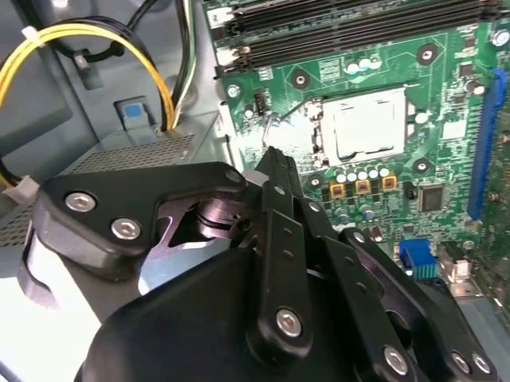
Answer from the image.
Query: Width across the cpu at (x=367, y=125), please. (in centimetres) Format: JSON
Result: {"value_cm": 5.3}
